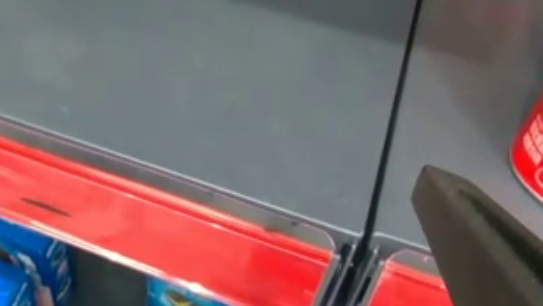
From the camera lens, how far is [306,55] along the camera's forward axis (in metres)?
0.320

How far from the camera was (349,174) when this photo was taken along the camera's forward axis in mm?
264

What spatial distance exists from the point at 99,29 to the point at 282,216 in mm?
154

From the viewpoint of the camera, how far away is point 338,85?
0.306 meters

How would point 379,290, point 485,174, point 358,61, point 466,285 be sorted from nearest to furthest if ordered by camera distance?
point 466,285 < point 379,290 < point 485,174 < point 358,61

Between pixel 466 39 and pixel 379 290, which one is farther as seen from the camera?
pixel 466 39

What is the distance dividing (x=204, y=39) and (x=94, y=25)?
0.062 meters

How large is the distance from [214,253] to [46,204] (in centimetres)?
8.2

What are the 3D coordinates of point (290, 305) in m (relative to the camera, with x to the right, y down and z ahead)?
(0.008, 0.065, 0.247)

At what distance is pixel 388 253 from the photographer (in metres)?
0.239

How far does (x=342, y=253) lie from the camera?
24.5cm

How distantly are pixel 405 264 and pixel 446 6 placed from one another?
193 mm

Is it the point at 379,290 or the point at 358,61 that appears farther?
the point at 358,61

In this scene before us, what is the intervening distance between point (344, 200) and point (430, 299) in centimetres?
5.1

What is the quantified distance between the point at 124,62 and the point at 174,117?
48 mm

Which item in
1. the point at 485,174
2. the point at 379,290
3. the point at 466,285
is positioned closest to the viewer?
the point at 466,285

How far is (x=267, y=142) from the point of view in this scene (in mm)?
270

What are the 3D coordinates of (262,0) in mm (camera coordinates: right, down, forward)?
(-7, -89, 353)

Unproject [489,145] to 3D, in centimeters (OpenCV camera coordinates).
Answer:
(9.7, -0.2, 29.0)

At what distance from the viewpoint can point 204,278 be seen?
0.252m

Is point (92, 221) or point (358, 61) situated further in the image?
point (358, 61)

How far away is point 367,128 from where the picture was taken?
28.7 cm

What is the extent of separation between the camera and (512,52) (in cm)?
34.5
